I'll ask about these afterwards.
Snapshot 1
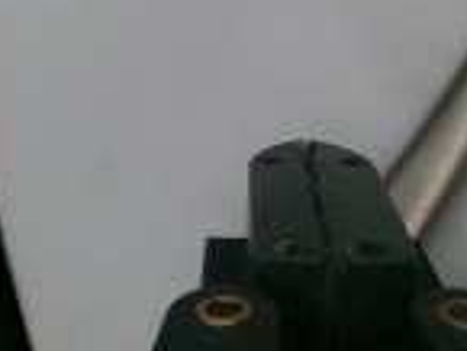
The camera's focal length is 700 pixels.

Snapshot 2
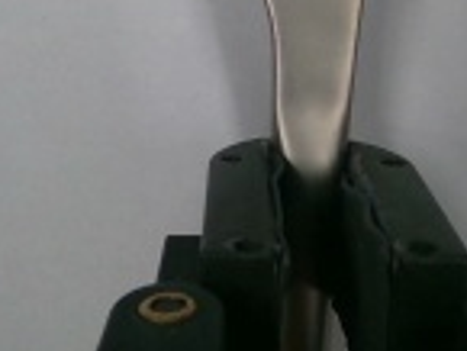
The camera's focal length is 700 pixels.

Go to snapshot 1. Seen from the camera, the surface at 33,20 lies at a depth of 16 cm.
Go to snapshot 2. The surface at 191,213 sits 12 cm from the camera.
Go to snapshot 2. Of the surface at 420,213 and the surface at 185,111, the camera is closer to the surface at 420,213.
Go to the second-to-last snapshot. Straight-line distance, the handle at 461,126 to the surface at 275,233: 6 cm.
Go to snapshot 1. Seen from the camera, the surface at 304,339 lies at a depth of 8 cm.
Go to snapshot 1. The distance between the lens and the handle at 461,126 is 12 cm.
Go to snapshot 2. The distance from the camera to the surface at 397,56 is 12 cm.
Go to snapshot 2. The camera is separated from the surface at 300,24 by 9 cm.
